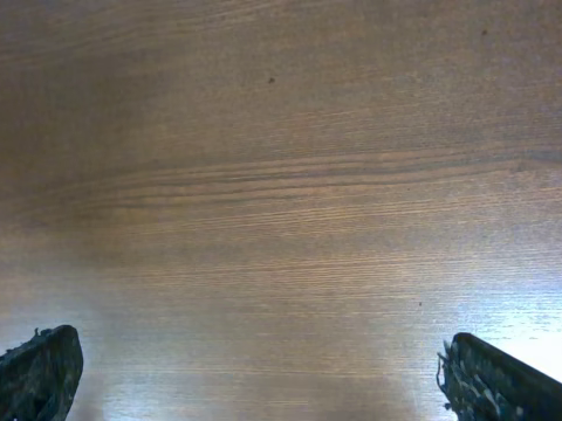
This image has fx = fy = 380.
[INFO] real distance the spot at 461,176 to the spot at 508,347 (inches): 6.2
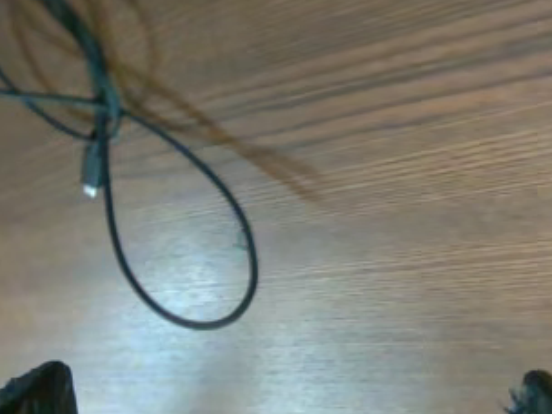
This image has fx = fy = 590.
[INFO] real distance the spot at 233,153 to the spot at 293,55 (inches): 2.4
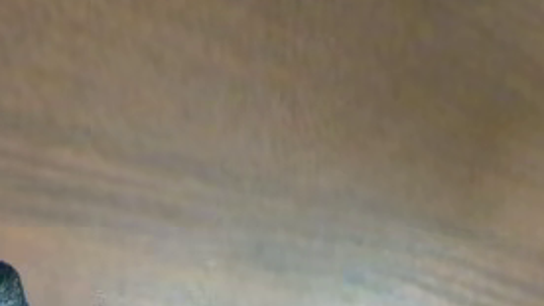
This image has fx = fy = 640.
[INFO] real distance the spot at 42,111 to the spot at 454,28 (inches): 8.8
